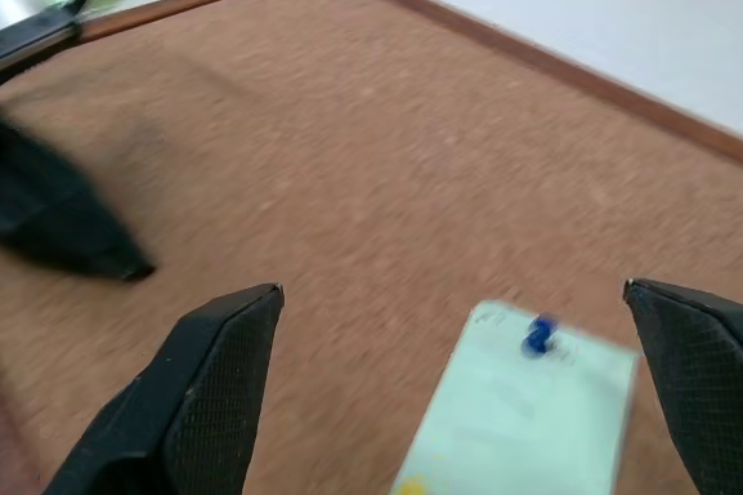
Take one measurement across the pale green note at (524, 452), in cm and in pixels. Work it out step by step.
Actual span ≈ 5.0 cm
Endpoints: (426, 413), (612, 487)
Apparent span = √((612 − 426)² + (487 − 413)²) = 200 px
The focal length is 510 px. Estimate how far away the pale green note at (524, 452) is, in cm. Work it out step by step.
Depth = focal length × actual span ÷ apparent span = 510 × 5.0 ÷ 200 = 12.8 cm
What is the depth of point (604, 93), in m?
0.249
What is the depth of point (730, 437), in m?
0.070
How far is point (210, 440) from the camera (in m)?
0.068
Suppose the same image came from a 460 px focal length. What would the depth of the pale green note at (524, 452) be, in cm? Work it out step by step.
Depth = focal length × actual span ÷ apparent span = 460 × 5.0 ÷ 200 = 11.5 cm
